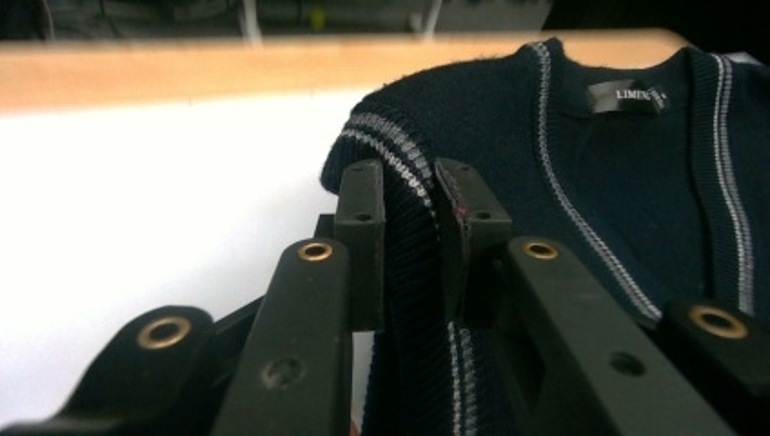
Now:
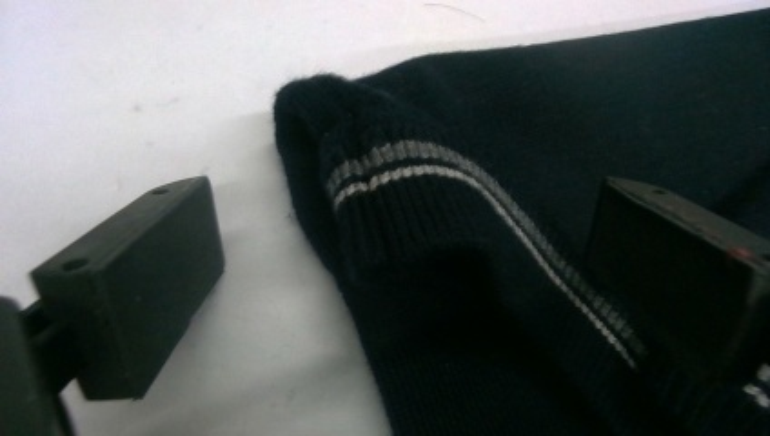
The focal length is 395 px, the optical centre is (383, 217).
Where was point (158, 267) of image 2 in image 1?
on the gripper
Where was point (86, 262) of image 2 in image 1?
on the gripper
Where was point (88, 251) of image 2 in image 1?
on the gripper
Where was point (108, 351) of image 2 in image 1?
on the gripper
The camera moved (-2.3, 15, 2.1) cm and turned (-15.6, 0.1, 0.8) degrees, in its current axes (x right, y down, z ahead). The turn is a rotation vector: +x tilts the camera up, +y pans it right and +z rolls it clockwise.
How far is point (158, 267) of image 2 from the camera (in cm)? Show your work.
Match in image 1: it moves with the camera, so can't triangulate
Depth: about 7.1 cm
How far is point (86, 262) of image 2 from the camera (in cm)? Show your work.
Match in image 1: it moves with the camera, so can't triangulate
Depth: about 5.9 cm
